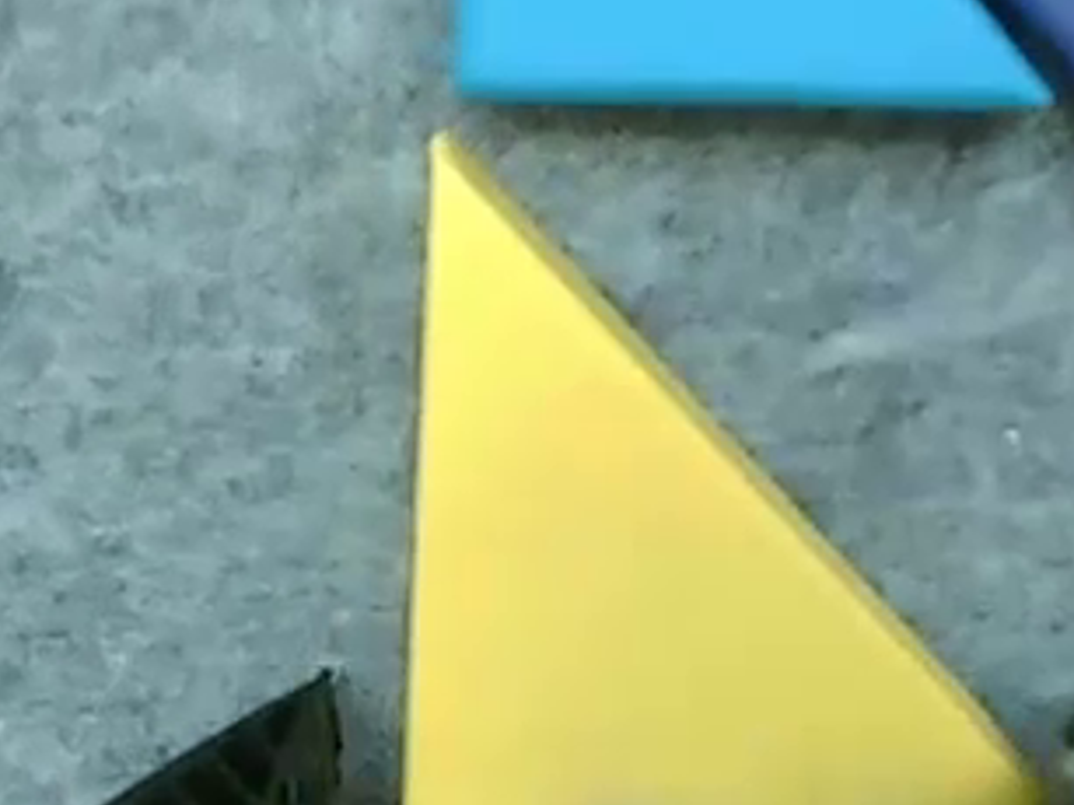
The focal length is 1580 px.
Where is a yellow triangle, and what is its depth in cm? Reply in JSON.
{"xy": [697, 775], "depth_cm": 12.1}
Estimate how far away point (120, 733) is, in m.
0.128
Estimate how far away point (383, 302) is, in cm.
11.0
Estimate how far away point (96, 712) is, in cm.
12.7
